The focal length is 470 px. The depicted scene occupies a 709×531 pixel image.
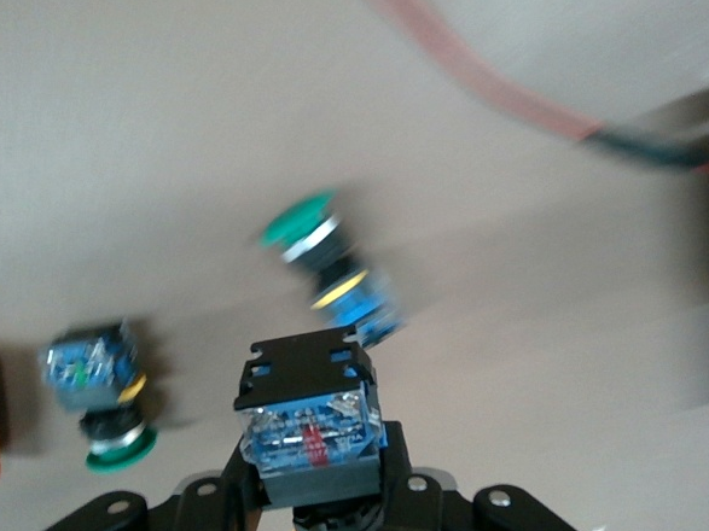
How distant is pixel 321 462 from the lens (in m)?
0.121

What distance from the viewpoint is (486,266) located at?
0.844 ft

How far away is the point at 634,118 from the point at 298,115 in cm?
16.7

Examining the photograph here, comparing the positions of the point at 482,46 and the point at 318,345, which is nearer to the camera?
the point at 318,345

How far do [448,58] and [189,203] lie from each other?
148mm

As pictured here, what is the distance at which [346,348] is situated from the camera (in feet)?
0.437

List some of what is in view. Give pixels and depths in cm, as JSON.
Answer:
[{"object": "button", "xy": [309, 429], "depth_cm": 11.7}]

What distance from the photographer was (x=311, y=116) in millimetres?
231

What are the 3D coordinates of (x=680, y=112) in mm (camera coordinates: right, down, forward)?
(162, -76, 232)

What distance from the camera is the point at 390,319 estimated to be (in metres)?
0.234

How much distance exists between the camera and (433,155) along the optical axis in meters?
0.238

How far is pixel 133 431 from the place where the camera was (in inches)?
10.44

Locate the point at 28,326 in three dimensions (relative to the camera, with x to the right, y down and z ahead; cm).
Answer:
(-18.8, 3.5, 26.7)

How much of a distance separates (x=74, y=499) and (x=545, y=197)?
1.154ft

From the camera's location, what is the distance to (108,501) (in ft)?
0.350

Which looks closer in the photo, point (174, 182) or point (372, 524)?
point (372, 524)

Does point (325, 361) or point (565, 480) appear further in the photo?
point (565, 480)

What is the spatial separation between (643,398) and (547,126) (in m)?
0.182
